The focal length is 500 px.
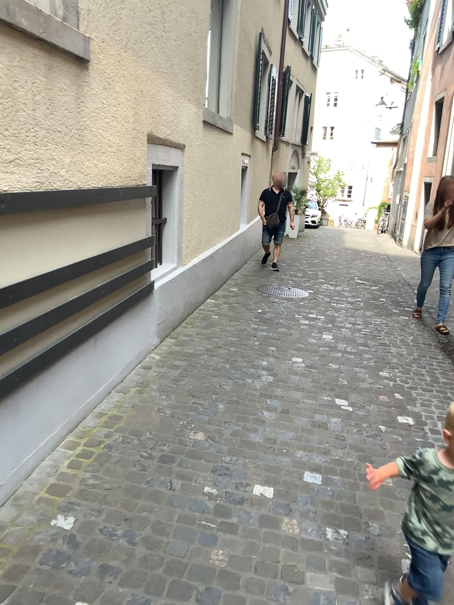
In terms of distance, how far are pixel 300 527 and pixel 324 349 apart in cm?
244

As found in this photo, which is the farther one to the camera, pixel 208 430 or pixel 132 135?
pixel 132 135

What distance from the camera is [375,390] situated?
3709 millimetres

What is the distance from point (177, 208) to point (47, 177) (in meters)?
2.42

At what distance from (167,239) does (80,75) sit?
2.11 metres

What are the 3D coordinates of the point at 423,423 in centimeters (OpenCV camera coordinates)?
(128, 83, 327)

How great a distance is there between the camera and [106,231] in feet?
9.91

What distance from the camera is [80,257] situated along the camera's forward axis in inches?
106

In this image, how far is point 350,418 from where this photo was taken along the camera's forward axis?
3213 millimetres

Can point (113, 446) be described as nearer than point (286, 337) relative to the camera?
Yes

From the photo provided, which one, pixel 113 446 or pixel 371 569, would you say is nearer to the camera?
pixel 371 569

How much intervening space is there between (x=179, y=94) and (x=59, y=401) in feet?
9.49

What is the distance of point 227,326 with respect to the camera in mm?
4934

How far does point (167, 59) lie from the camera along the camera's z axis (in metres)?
3.86

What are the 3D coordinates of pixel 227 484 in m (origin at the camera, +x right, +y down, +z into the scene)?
(0.00, 0.90, 2.41)

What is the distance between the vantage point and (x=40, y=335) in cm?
227

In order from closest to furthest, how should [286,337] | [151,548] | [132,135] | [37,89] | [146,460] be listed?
[151,548] < [37,89] < [146,460] < [132,135] < [286,337]

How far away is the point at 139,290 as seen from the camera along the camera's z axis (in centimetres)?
367

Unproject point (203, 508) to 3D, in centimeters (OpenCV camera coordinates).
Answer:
(-10, 94, 222)

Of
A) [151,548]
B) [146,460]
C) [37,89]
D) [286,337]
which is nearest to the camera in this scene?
[151,548]

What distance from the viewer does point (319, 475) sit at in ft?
8.41

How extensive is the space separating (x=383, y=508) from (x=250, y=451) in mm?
718

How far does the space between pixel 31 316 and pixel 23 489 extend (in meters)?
0.75
